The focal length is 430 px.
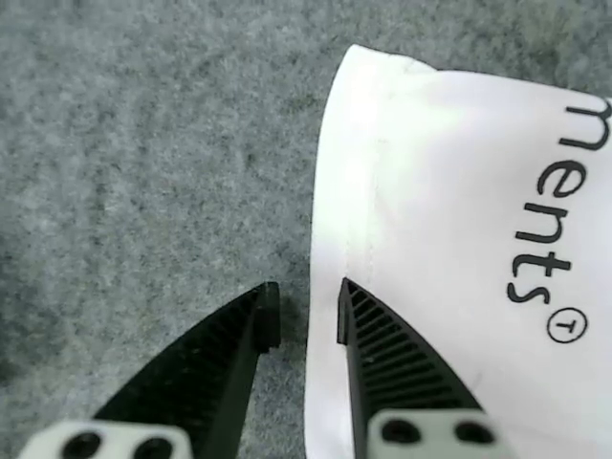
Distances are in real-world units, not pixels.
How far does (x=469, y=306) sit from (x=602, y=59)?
8.3 centimetres

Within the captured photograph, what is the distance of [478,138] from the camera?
4.89 inches

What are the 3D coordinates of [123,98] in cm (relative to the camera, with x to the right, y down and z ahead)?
(-5.1, -3.7, 13.0)

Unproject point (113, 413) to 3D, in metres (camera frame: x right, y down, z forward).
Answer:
(-0.033, 0.034, 0.079)

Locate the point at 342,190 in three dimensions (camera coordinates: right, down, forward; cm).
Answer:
(1.4, -1.0, 12.8)

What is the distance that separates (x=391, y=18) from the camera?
128mm

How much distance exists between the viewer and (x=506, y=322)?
0.128 m

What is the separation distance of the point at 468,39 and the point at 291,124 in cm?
5.7

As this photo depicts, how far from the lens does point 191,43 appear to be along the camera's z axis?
0.422ft

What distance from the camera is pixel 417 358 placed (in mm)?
95

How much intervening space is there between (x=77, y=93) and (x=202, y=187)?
0.150 feet

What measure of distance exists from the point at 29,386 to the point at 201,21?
0.405 ft

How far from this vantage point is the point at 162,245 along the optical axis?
0.133 m

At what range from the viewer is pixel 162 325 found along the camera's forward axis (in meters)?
0.134

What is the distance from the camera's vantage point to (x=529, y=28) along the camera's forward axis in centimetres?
12.8

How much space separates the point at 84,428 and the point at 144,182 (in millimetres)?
75

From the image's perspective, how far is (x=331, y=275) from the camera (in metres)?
0.130

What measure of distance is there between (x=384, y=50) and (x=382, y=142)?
0.092ft
